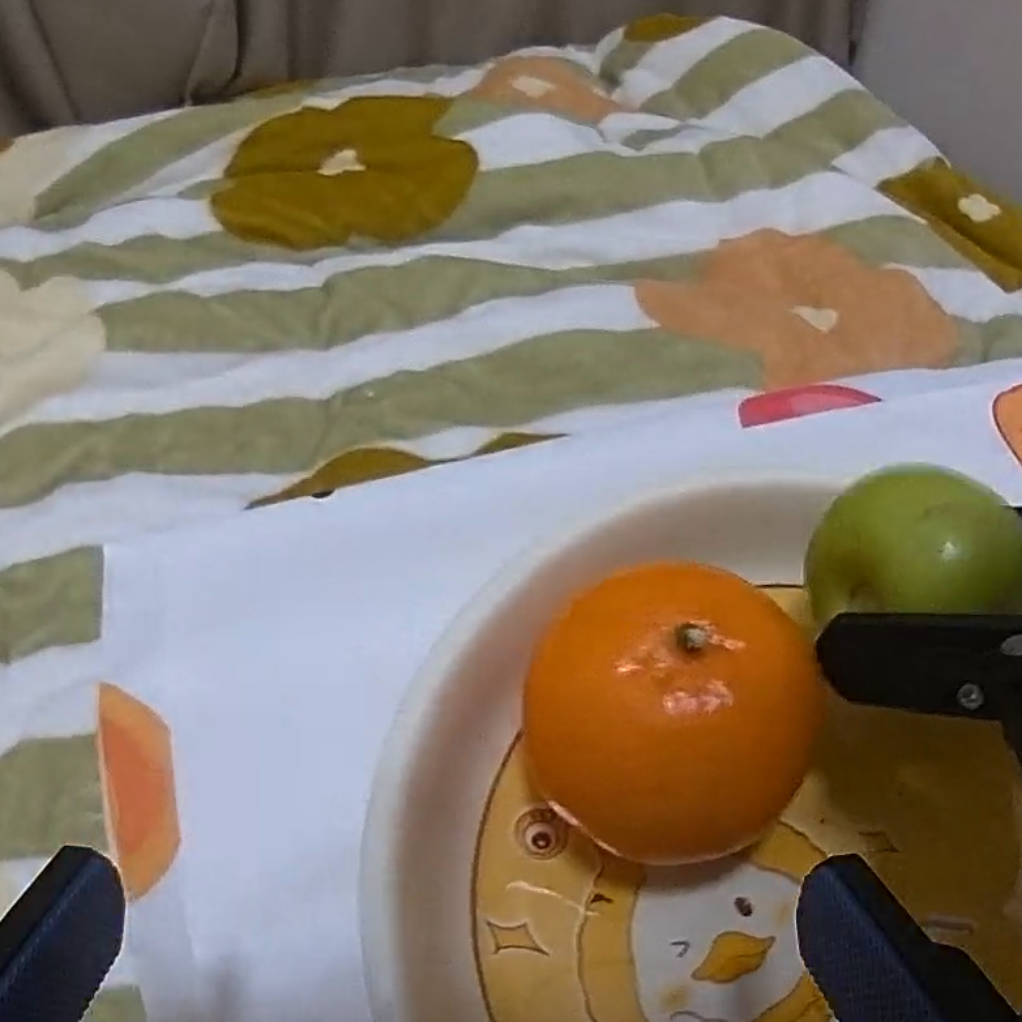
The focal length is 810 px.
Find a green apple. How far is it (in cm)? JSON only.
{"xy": [914, 537], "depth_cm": 14.4}
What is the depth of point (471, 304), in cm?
58.9
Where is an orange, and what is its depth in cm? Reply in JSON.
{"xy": [667, 731], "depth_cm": 13.4}
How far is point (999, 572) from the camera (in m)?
0.138
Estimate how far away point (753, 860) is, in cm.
16.4
